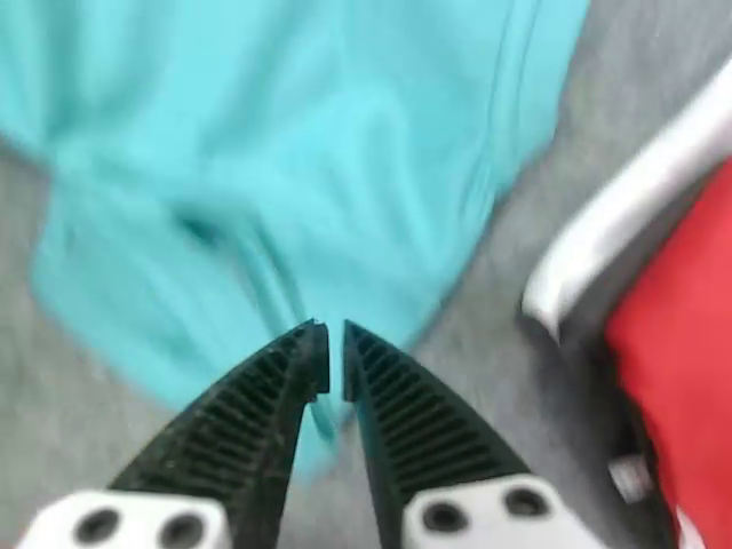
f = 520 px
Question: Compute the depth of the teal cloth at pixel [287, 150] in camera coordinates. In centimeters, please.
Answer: 18.9 cm

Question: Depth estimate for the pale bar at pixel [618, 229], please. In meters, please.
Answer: 0.204 m

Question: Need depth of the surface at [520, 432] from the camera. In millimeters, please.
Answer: 225 mm

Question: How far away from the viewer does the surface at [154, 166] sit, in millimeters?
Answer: 184 mm

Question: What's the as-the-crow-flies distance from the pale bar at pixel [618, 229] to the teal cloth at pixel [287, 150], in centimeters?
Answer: 13.1 cm

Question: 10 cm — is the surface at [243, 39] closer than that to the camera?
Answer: no

